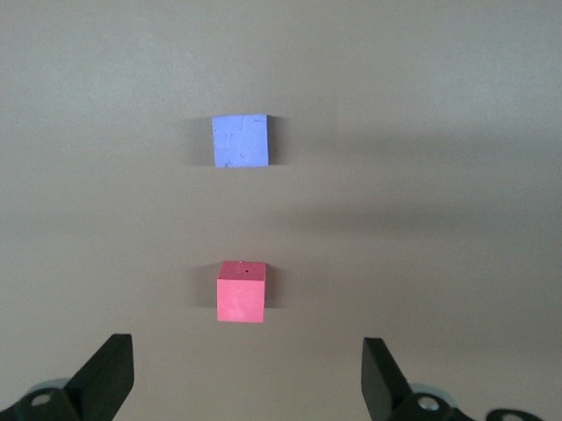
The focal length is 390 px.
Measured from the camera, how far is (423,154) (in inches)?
20.12

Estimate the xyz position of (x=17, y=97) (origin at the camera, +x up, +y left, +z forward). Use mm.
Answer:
(143, 335, 484)

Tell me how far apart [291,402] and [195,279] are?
0.249 m

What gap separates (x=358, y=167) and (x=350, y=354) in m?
0.281

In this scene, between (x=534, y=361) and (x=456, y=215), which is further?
(x=534, y=361)

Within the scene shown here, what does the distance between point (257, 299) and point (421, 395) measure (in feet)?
1.308

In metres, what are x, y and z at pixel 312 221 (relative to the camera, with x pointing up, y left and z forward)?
(-0.015, -0.042, 0.531)

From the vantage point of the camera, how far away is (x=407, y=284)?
0.557 metres

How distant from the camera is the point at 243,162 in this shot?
45.0 cm

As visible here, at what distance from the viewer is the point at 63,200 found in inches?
20.38

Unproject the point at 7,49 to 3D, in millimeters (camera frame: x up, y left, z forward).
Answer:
(198, 337, 470)

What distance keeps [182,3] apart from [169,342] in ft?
1.511

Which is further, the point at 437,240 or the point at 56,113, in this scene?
the point at 437,240

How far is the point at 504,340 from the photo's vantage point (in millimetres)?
581

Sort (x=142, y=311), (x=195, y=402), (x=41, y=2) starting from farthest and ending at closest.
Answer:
(x=195, y=402), (x=142, y=311), (x=41, y=2)

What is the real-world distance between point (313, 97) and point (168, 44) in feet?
0.621

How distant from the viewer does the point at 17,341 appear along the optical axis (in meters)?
0.570

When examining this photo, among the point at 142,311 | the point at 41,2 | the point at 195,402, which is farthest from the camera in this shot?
the point at 195,402

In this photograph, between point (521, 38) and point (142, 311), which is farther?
point (142, 311)

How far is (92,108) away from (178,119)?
0.359 ft

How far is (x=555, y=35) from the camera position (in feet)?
1.567

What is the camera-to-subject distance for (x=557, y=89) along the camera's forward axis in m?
0.493

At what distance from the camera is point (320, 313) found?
0.566 m
